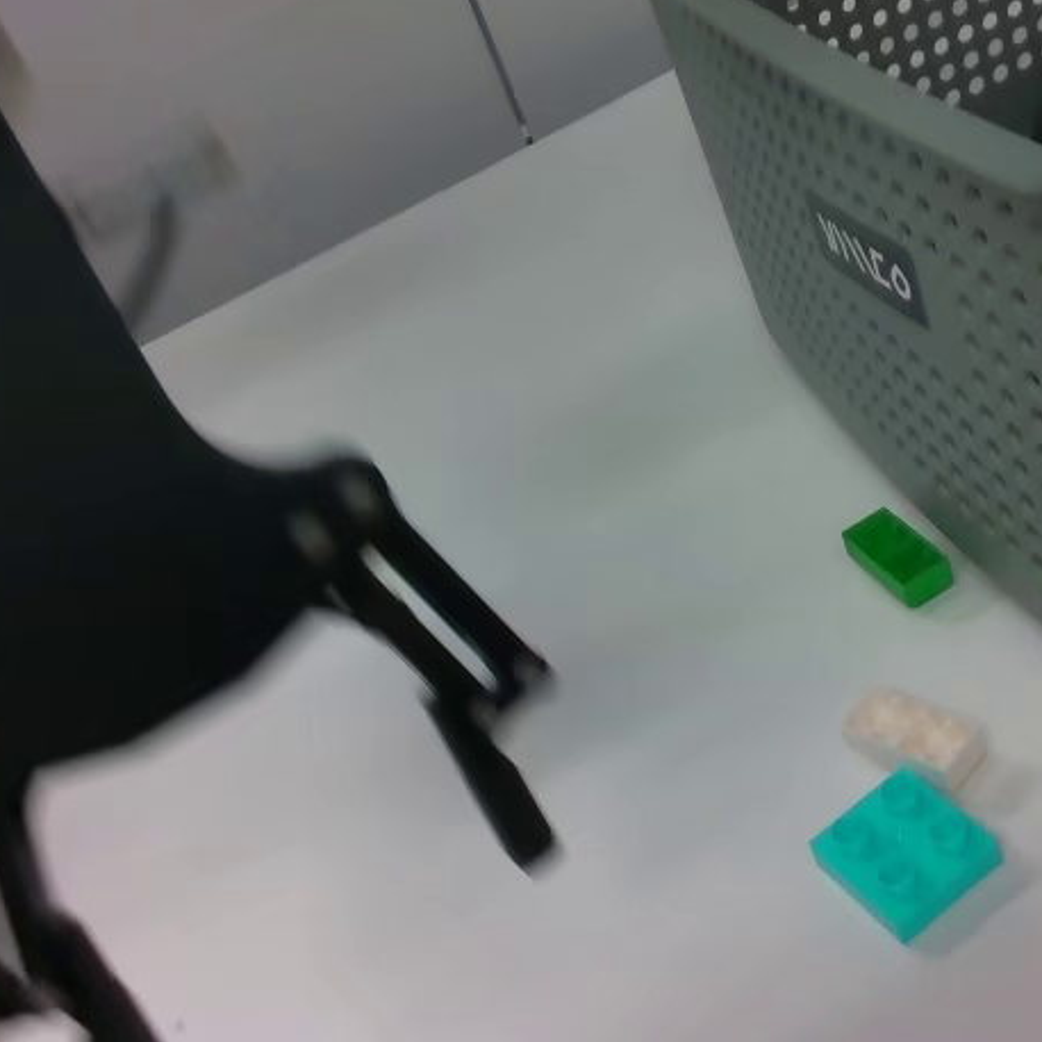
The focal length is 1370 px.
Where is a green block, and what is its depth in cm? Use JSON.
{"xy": [899, 558], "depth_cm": 38.7}
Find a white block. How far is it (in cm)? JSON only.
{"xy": [911, 738], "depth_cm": 34.5}
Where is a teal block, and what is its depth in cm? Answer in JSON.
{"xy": [906, 856], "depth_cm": 31.8}
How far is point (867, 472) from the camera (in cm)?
43.3
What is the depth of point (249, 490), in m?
0.233
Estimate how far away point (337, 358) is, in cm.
61.6
